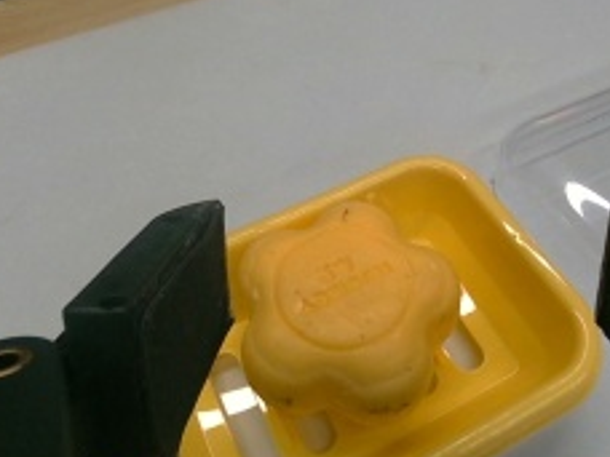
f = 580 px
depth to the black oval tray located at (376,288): Not found
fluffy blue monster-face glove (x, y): Not in the image
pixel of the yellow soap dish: (541,330)
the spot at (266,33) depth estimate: 12 inches
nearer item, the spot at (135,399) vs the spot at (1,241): The spot at (135,399)
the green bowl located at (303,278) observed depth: Not in this picture
